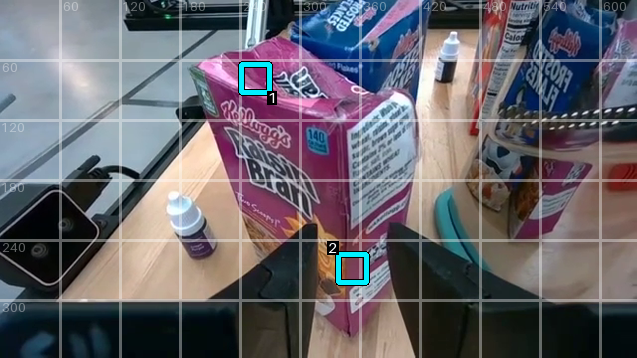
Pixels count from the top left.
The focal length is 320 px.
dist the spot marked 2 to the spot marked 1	8.0 centimeters.
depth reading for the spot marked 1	11.1 centimeters.
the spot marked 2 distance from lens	12.7 centimeters.
